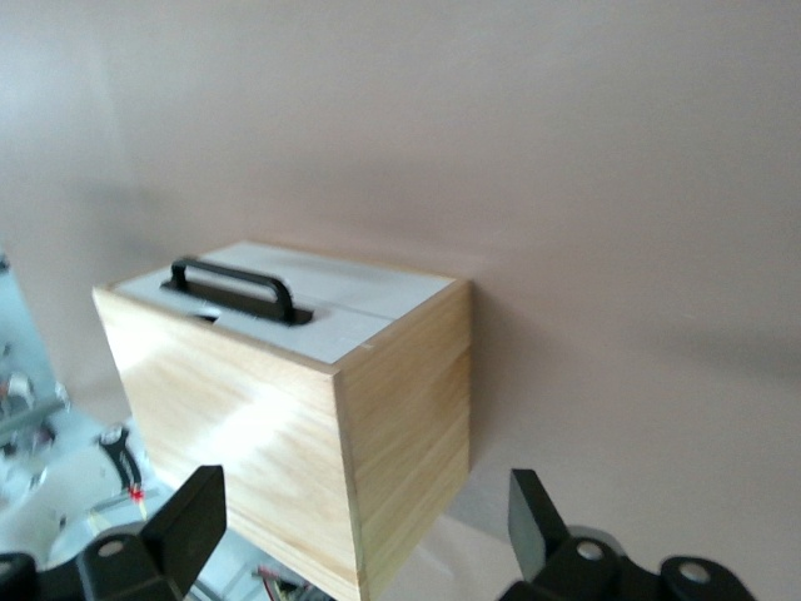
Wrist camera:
### What distance along the pointing axis separates the jaws from the handle near 282,312 (centimeters)? Number only.
25.8

### Q: in the end effector's frame, how should the end effector translate to align with the handle near 282,312 (centimeters)? Number only. Use signs: + is left and up.
9.1, 2.2

